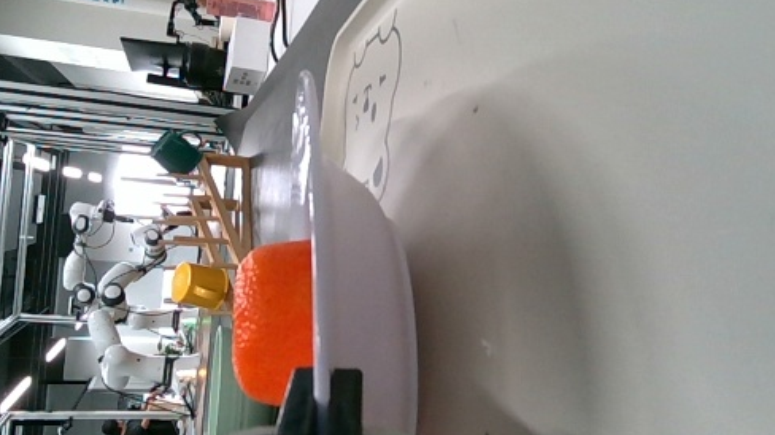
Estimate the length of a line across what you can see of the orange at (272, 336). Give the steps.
Real span: about 5.6 cm
Opposite edges: (270, 245), (274, 407)
Apparent span = sqrt((274 - 270)^2 + (407 - 245)^2) = 162 px
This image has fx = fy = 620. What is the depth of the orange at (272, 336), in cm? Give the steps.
Distance = focal length * real span / apparent span = 620 * 5.6 / 162 = 21.4 cm
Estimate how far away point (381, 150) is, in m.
0.310
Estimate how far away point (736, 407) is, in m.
0.096
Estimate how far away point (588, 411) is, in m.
0.131
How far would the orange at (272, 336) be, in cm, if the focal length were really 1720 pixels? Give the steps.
Distance = focal length * real span / apparent span = 1720 * 5.6 / 162 = 59.5 cm
